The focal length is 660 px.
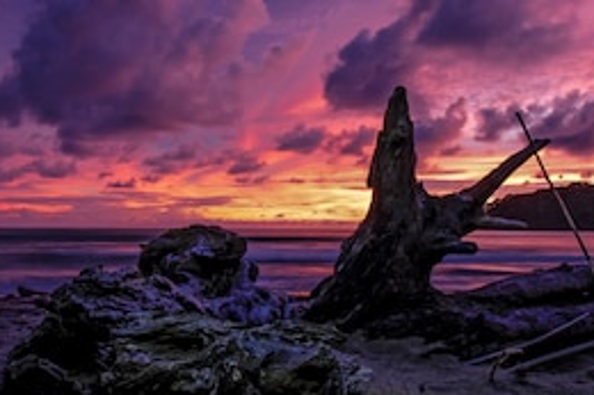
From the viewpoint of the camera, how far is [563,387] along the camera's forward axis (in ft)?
21.4

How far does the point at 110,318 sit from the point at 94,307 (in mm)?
233

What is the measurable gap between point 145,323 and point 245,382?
1046 mm

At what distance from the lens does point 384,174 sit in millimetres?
9587

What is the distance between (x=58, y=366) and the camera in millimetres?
5543

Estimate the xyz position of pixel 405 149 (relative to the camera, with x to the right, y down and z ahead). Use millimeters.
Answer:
(1556, -668, 9544)

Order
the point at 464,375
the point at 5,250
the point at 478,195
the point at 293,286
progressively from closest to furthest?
1. the point at 464,375
2. the point at 478,195
3. the point at 293,286
4. the point at 5,250

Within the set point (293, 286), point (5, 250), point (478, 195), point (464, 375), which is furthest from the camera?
point (5, 250)

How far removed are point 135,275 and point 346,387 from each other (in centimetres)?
289

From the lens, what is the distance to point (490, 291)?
9009 millimetres

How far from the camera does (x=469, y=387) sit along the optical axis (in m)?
6.26

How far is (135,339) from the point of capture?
496 centimetres

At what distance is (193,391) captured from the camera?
450cm

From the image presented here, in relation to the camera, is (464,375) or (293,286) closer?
(464,375)

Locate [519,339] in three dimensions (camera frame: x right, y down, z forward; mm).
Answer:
(2665, 1718, 7888)

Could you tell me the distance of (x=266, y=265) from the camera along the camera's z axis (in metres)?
35.4

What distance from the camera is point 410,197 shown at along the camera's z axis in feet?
31.2

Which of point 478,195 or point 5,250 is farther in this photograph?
point 5,250

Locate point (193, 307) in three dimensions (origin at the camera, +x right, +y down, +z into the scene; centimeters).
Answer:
(-112, 119, 697)

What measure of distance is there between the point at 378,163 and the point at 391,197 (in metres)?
0.56

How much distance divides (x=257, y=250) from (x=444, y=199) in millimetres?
51138

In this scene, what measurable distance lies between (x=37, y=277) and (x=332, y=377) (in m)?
26.4
